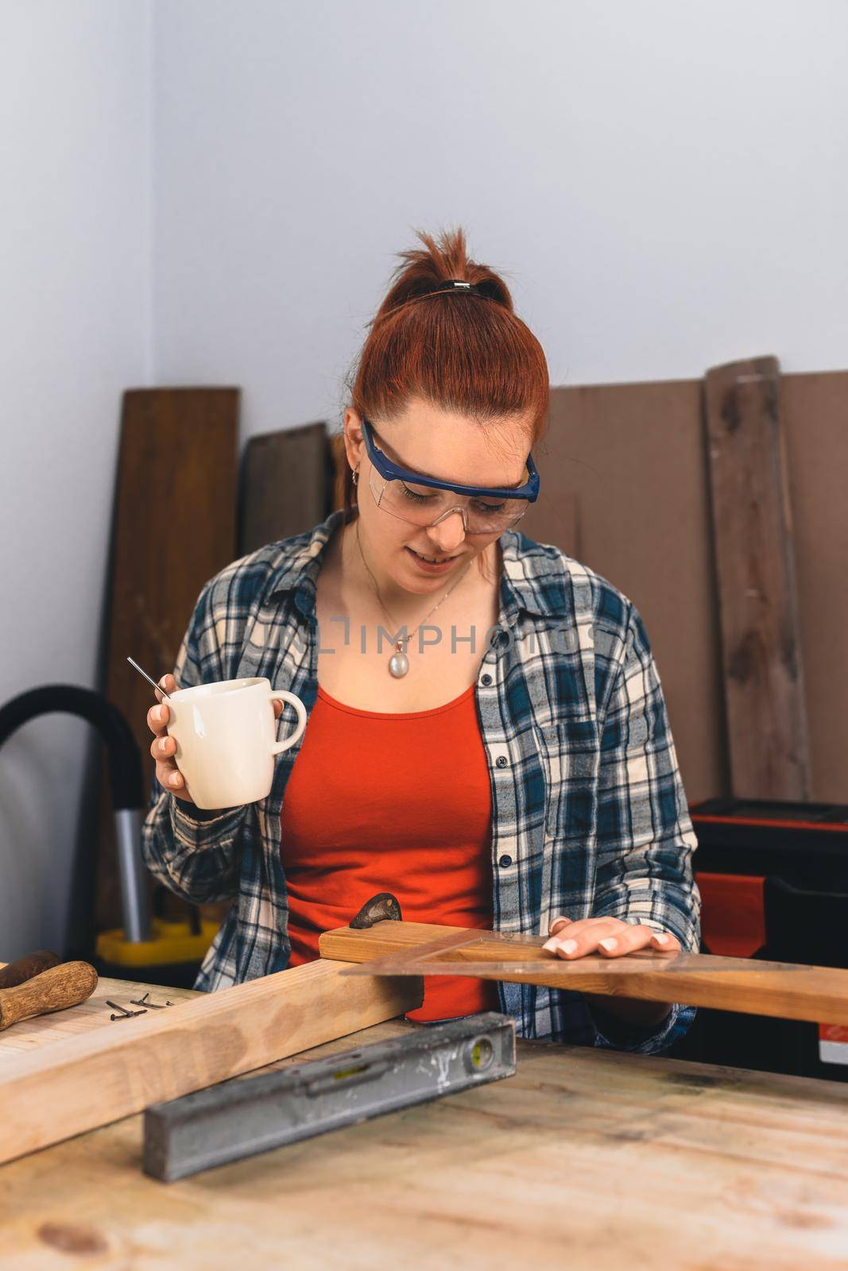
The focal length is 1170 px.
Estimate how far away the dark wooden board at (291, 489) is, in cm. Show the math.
Edge pixels: (325, 424), (240, 556)
Actual span: about 36.1 cm
Span in pixels = sqrt((325 - 240)^2 + (556 - 424)^2) = 157 px
Depth = focal length * actual span / span in pixels = 1170 * 36.1 / 157 = 269.0 cm
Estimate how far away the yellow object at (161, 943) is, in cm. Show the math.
Edge pixels: (96, 947), (213, 939)
Actual span: about 24.4 cm
Span in pixels = sqrt((213 - 96)^2 + (947 - 939)^2) = 117 px
Depth = focal length * actual span / span in pixels = 1170 * 24.4 / 117 = 244.0 cm
